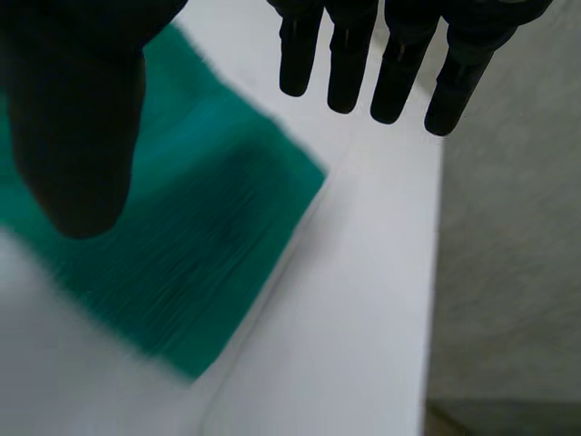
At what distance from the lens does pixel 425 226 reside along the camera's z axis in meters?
0.36

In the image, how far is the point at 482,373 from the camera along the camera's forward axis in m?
1.02

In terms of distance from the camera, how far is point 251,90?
0.30m

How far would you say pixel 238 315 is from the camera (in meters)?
0.19

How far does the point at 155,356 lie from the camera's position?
155 millimetres

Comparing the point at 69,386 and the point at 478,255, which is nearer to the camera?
the point at 69,386

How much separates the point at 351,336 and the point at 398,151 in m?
0.25

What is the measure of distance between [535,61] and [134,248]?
2.103 ft

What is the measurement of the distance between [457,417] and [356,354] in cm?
128.5

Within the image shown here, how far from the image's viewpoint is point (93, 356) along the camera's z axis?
14.2cm

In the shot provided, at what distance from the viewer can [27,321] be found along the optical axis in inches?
5.33

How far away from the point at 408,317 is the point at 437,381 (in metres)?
1.05

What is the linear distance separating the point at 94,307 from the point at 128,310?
1.4 centimetres

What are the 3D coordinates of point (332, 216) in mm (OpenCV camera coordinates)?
(35, 1, 278)

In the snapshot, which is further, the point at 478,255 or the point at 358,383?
the point at 478,255

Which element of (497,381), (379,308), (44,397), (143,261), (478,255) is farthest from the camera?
(497,381)

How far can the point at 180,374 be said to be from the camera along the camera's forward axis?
15.8 cm

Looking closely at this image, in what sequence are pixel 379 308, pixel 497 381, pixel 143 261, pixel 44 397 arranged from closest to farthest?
pixel 44 397
pixel 143 261
pixel 379 308
pixel 497 381

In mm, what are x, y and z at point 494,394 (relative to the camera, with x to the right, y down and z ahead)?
(617, 535, 1055)

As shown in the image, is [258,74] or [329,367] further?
[258,74]

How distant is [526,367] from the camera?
933 mm

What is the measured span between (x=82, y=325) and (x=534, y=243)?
32.34 inches

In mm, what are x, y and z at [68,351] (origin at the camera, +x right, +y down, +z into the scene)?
(-85, 53, 138)
